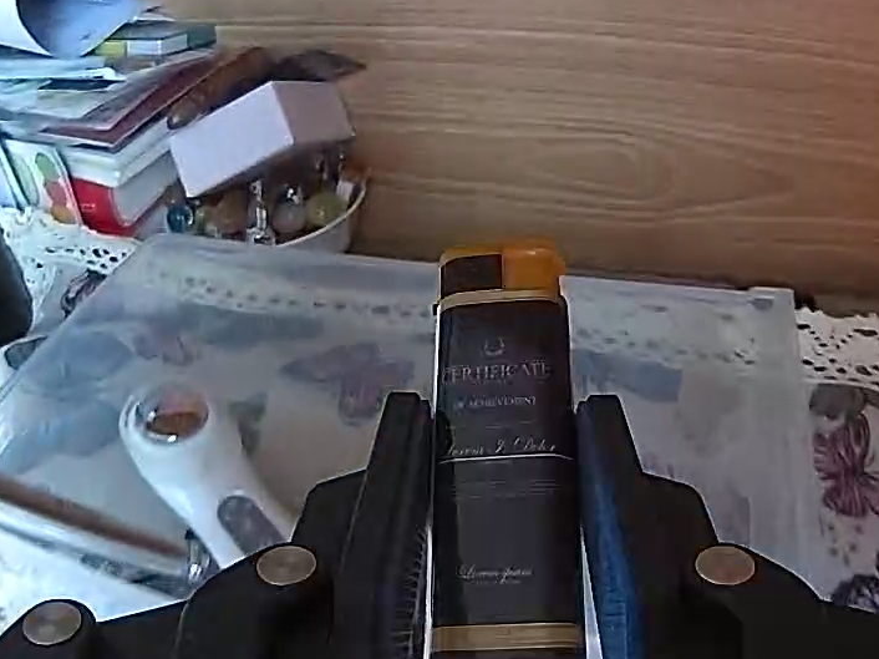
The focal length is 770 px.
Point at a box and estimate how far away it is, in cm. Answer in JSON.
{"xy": [277, 120], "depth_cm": 35.0}
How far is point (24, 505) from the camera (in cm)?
19.0
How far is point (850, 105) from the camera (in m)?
0.342
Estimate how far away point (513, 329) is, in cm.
12.8
